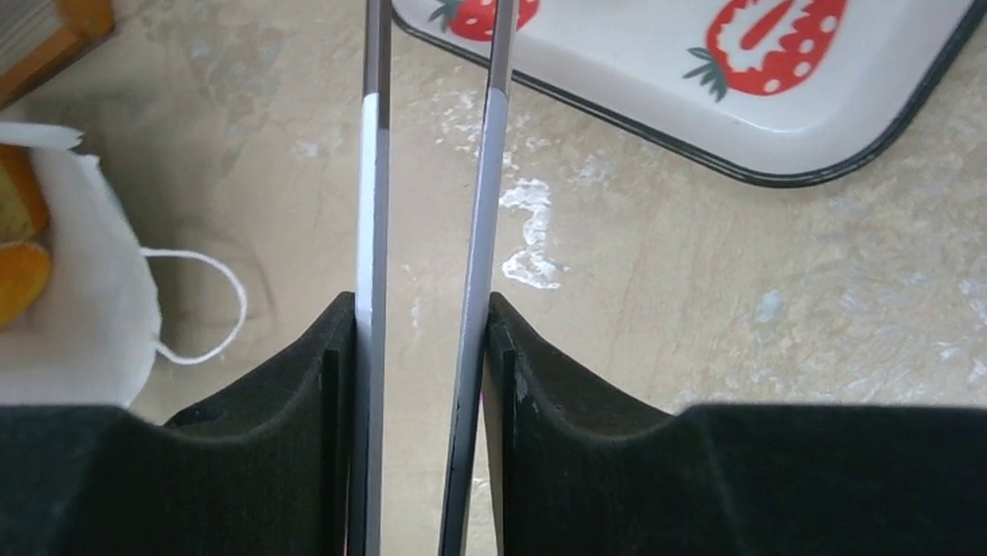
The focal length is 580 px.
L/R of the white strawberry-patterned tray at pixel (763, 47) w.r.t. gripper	right
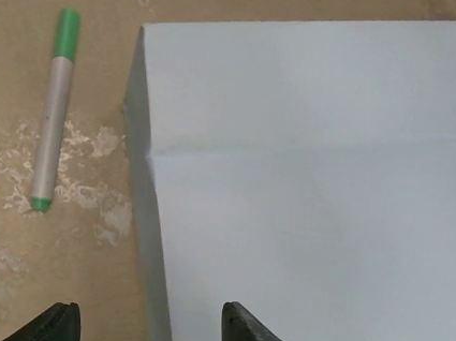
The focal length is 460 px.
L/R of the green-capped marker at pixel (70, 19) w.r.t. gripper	left
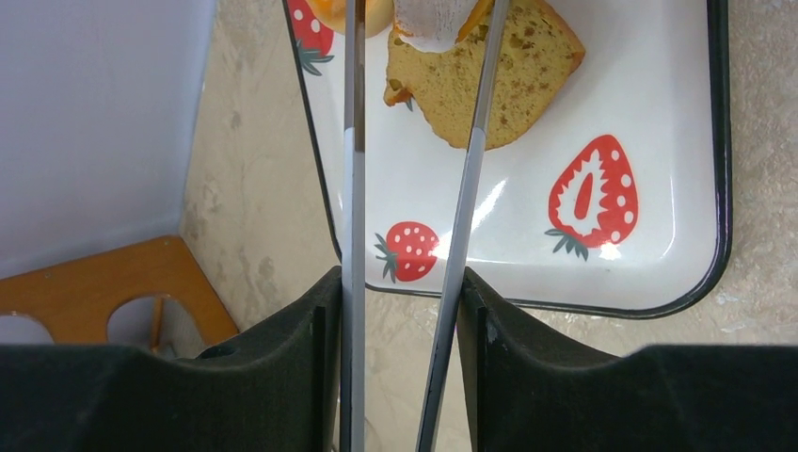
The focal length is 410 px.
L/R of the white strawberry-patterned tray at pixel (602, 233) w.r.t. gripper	right
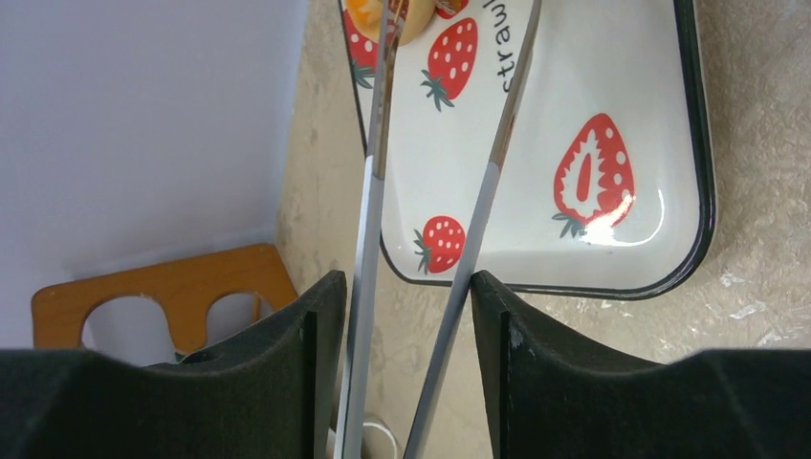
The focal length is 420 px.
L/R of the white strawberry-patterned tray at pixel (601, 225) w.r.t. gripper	right
